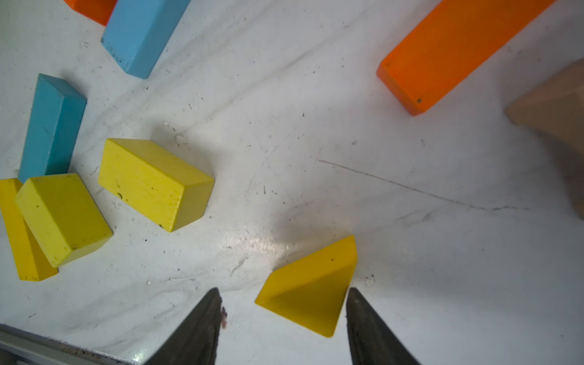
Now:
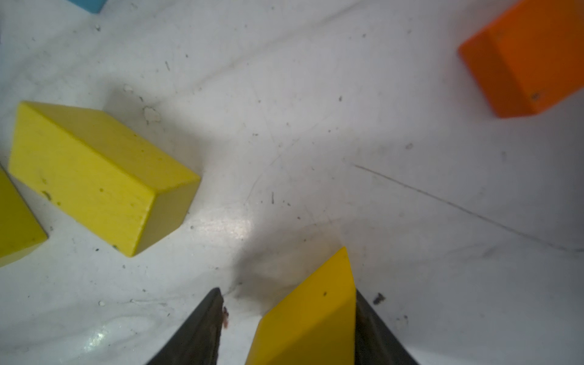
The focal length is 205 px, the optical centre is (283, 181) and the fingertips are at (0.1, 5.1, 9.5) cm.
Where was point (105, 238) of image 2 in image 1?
[154, 220]
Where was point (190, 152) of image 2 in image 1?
[206, 162]
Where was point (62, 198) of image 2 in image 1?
[129, 196]
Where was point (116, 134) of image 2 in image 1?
[159, 154]
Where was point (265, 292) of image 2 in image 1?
[265, 264]
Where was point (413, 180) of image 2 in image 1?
[361, 167]
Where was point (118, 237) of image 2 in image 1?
[162, 218]
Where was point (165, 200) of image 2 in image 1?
[191, 192]
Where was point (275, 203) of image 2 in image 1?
[266, 193]
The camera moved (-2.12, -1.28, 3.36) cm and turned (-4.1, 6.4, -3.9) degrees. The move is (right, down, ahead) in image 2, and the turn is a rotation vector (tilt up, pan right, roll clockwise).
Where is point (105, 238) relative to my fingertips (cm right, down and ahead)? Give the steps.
Match in image 1: (154, 220)
Lens distortion: small
Corrected for the turn = (154, 220) rotated by (4.1, -6.4, 3.9) degrees = (119, 197)
Disparity in y = 197 - 238 = -41 px
Pixels from centre = 197 - 181 = 16 px
Depth = (focal length × move down - pixels from centre × move ahead) / disparity = (205 × (-1.28) - 16 × 3.36) / (-41) = (-262.4 - 53.76) / (-41) = -316.16 / (-41) = 7.7 cm
Right of the camera = (x - centre x) × depth / focal length = (105 - 283) × 7.7 / 205 = -6.7 cm
Down from the camera = (y - centre y) × depth / focal length = (238 - 181) × 7.7 / 205 = 2.1 cm
Offset = (right, down, depth) - fingertips = (-6.7, 2.1, 7.7) - (0.1, 5.1, 9.5) = (-6.8, -3.0, -1.8) cm
Between the fingers? no
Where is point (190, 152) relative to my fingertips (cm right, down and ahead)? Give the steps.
Match in image 1: (206, 162)
Lens distortion: small
Corrected for the turn = (206, 162) rotated by (4.1, -6.4, 3.9) degrees = (180, 139)
Disparity in y = 139 - 152 = -13 px
Pixels from centre = 139 - 181 = -42 px
Depth = (focal length × move down - pixels from centre × move ahead) / disparity = (205 × (-1.28) - (-42) × 3.36) / (-13) = (-262.4 - (-141.12)) / (-13) = -121.28 / (-13) = 9.3 cm
Right of the camera = (x - centre x) × depth / focal length = (190 - 283) × 9.3 / 205 = -4.2 cm
Down from the camera = (y - centre y) × depth / focal length = (152 - 181) × 9.3 / 205 = -1.3 cm
Offset = (right, down, depth) - fingertips = (-4.2, -1.3, 9.3) - (0.1, 5.1, 9.5) = (-4.3, -6.4, -0.2) cm
Between the fingers? no
